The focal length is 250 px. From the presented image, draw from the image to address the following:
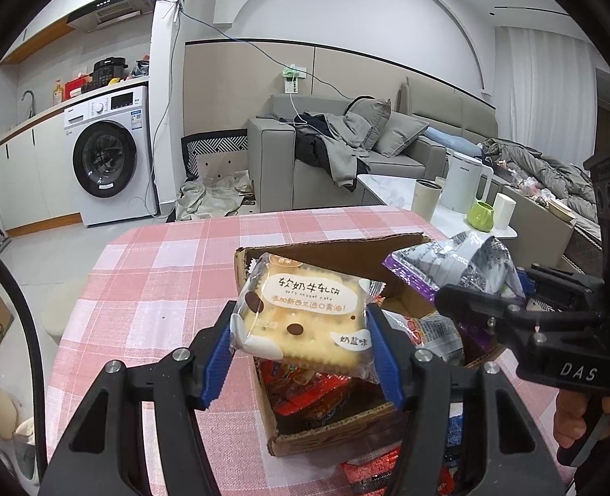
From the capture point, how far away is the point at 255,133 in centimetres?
179.7

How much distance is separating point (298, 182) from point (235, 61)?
64.83 inches

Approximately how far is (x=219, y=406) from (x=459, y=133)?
396.4 cm

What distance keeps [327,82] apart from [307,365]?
2.94m

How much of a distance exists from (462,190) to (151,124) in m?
2.10

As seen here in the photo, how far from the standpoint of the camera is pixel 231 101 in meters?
2.24

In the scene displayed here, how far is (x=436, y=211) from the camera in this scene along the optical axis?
3.625ft

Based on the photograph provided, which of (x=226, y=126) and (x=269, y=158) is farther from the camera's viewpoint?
(x=226, y=126)

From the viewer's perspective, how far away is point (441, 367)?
6.7 cm

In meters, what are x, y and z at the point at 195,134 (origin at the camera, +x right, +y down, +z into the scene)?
(-1.200, -1.236, 2.300)

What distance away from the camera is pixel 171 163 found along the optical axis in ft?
5.42

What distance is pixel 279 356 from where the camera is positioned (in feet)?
0.34

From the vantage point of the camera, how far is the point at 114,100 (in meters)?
1.15

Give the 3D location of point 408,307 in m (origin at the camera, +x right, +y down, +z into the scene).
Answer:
(0.159, 0.091, 0.348)

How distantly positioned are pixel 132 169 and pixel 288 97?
5.567 feet

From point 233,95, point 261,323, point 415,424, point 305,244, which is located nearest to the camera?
point 415,424

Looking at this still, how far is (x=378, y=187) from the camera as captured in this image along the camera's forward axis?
127.0cm

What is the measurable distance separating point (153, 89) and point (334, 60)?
77.19 inches

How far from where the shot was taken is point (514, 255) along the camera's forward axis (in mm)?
1094

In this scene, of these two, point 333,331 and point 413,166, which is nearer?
point 333,331

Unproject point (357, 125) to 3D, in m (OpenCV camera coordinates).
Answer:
(0.499, -1.156, 2.098)

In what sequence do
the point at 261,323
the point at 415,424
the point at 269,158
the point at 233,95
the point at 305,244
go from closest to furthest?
the point at 415,424 < the point at 261,323 < the point at 305,244 < the point at 269,158 < the point at 233,95

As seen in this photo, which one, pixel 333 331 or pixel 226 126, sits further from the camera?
pixel 226 126
